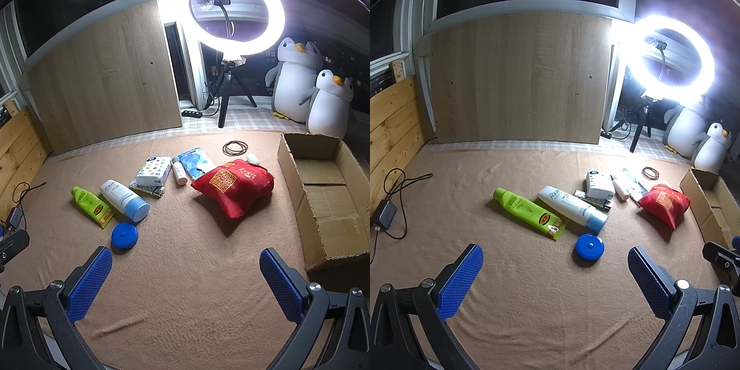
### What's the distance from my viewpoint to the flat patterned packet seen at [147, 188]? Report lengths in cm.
34.5

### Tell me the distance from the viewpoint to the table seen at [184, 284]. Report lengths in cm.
22.3

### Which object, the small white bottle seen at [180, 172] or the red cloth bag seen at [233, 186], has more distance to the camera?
small white bottle

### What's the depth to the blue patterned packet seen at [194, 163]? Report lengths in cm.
37.5

